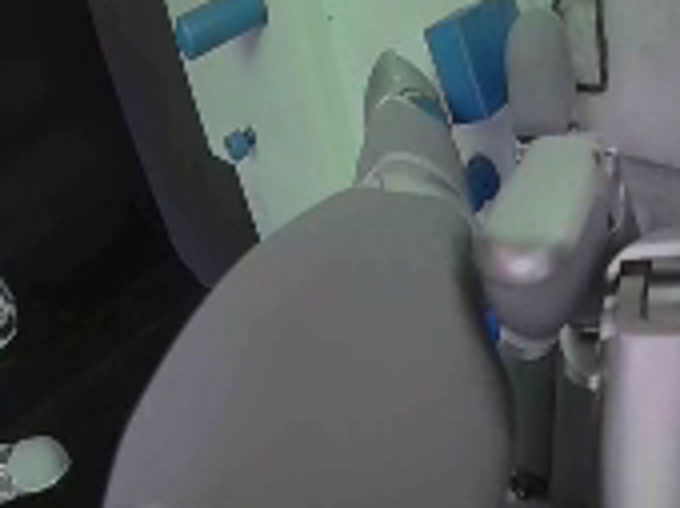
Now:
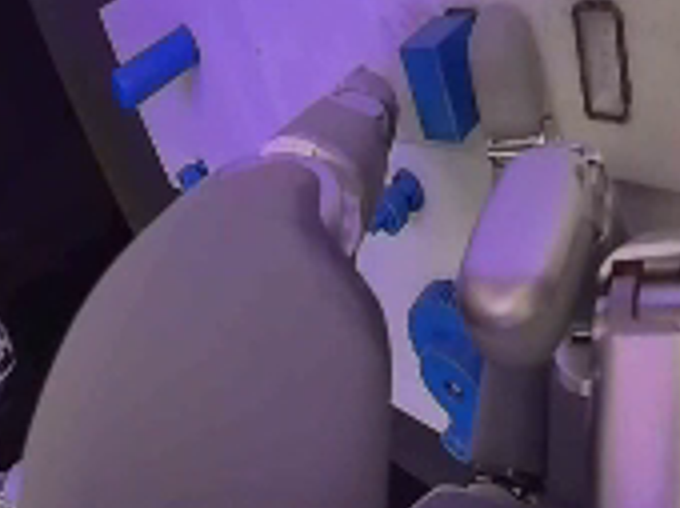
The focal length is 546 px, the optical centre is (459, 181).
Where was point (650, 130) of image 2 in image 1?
out of view
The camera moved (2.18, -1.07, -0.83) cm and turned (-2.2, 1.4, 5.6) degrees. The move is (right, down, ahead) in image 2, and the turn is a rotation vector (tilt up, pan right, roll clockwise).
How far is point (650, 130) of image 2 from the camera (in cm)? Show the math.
Match in image 1: out of view, so can't triangulate
Depth by eye ≈ 12.2 cm
